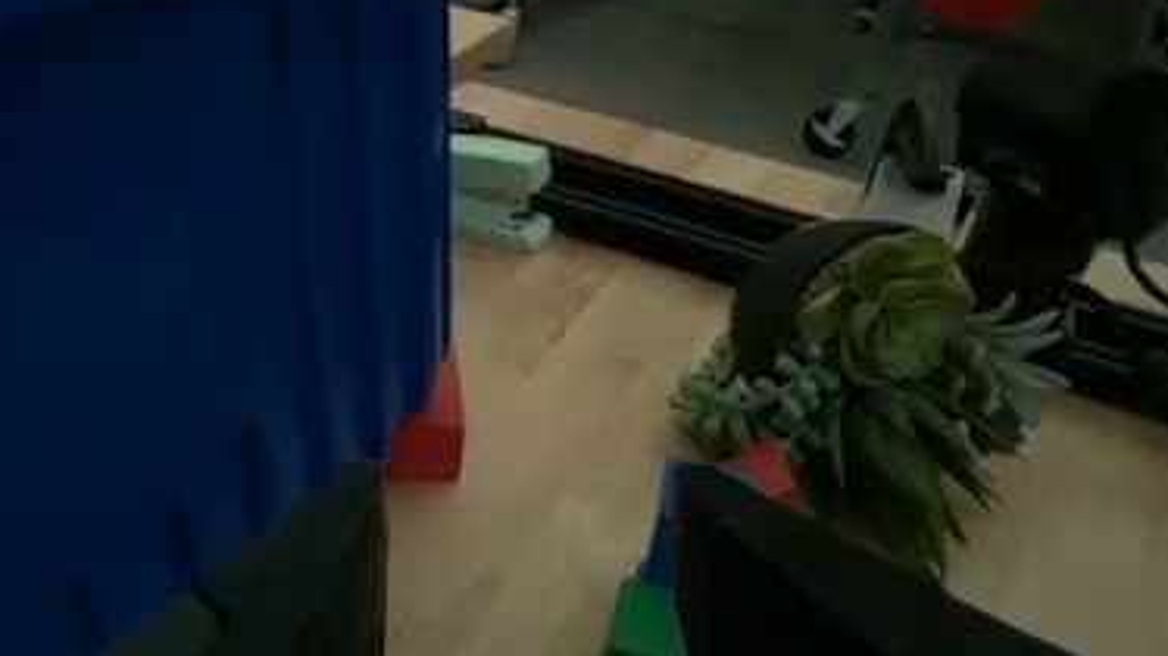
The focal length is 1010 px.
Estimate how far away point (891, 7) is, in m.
2.39
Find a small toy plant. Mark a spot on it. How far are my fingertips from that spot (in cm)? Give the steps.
Where the fingertips would meet: at (541, 510), depth ≈ 11.0 cm
Small toy plant: at (860, 370), depth ≈ 38.6 cm
Forward = object depth - fingertip depth = 38.6 - 11.0 = 27.6 cm
Right of the fingertips ≈ 14.8 cm
Down from the fingertips ≈ -0.5 cm
Distance = √(forward² + right² + down²) = √(27.6² + 14.8² + (-0.5)²) = 31.3 cm
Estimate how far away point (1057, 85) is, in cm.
43.4
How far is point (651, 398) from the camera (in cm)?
46.9
